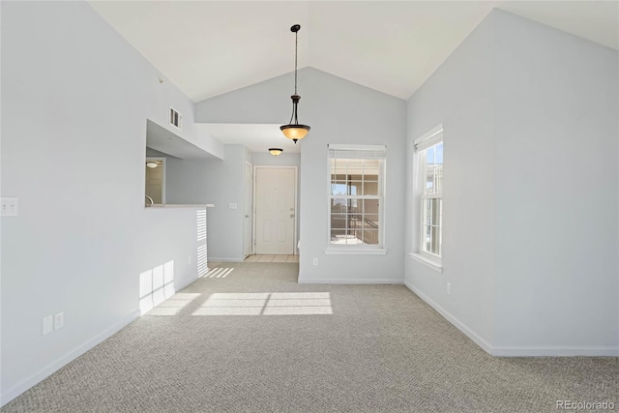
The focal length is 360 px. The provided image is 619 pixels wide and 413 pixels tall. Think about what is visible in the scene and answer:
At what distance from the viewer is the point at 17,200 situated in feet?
6.84

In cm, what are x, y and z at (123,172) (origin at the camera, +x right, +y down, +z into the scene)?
(-169, -31, 323)

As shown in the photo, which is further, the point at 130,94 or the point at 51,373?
the point at 130,94

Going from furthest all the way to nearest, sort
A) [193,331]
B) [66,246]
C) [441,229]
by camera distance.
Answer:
[441,229] > [193,331] > [66,246]

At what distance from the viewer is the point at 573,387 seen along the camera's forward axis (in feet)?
7.35

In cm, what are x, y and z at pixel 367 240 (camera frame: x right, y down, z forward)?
(86, 51, 532)

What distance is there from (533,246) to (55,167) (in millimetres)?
3474

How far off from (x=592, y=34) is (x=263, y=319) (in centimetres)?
364

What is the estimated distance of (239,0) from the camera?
3.09 metres

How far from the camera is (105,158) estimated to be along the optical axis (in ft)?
9.70

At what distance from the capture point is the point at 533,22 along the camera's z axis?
8.96 ft

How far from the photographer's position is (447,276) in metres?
3.63

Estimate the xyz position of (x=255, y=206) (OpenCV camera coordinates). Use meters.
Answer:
(-1.22, 0.00, 8.05)

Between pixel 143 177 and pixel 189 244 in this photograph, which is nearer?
pixel 143 177

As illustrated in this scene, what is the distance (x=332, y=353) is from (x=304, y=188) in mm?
2771

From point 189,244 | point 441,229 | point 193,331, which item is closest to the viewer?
point 193,331

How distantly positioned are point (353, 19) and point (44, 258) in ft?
10.7

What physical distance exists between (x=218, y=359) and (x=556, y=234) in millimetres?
2726

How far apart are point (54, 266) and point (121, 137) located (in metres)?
1.29

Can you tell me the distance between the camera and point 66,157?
2.48 meters

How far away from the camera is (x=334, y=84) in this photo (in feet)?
16.6

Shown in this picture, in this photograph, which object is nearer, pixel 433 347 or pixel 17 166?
pixel 17 166

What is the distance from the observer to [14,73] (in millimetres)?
2057
